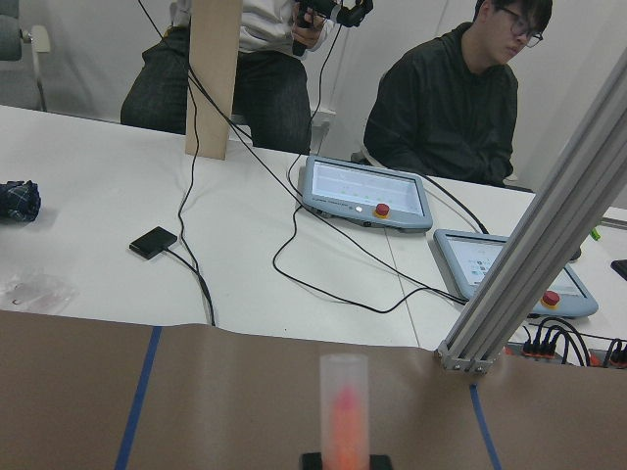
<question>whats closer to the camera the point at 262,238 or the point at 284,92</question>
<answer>the point at 262,238</answer>
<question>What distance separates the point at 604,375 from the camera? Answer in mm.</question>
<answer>Approximately 642 mm.</answer>
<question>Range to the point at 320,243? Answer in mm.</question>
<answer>Roughly 919 mm from the viewpoint.</answer>
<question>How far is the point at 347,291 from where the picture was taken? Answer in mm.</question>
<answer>The depth is 824 mm.</answer>
